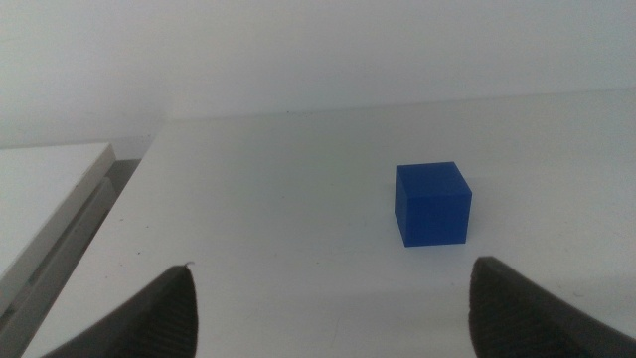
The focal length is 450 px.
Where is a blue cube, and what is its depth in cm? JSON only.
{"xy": [433, 194], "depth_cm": 34.8}
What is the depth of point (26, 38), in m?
0.557
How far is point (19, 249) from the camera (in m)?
0.394
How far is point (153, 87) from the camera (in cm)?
59.5
